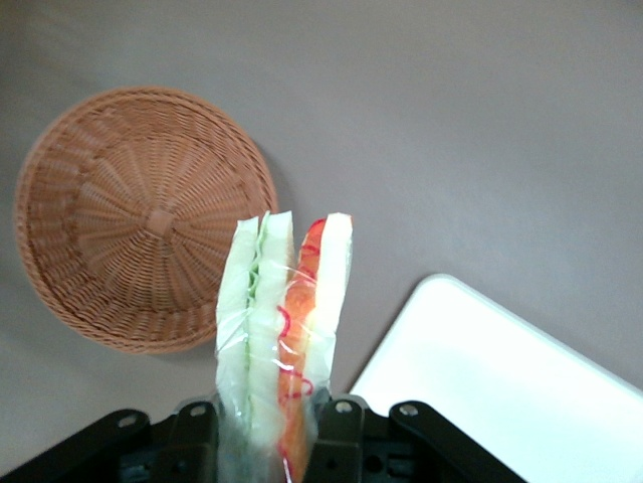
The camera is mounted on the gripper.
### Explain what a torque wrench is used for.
A torque wrench is used to tighten a bolt or nut to a specific torque.

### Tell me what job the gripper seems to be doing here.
It seems to be moving a wrapped sandwich, perhaps to put it in the basket or on the white surface.

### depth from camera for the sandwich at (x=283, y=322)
It's 13.2 centimeters away.

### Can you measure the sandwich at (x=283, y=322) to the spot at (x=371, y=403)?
39.5 centimeters

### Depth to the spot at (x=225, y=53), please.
Roughly 46.8 centimeters from the viewpoint.

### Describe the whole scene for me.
A black gripper holds a sandwich in clear wrapping over a plain grey surface. A round, brown wicker basket that looks empty is on the left. A white, flat item with a rounded corner is at the lower right.

